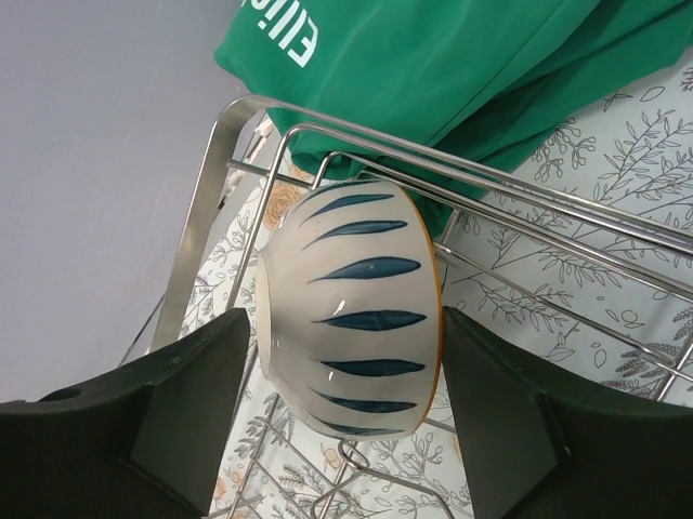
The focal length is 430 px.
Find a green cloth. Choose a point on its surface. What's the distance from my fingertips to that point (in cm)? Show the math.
Where the fingertips would meet: at (342, 319), depth ≈ 14.9 cm
Green cloth: at (455, 65), depth ≈ 16.0 cm
Forward = object depth − fingertip depth = 16.0 − 14.9 = 1.1 cm
Right of the fingertips ≈ 4.2 cm
Down from the fingertips ≈ -9.5 cm
Distance = √(forward² + right² + down²) = √(1.1² + 4.2² + (-9.5)²) = 10.4 cm
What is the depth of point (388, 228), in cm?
14.5
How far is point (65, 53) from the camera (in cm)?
21.9
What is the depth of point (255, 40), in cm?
23.9
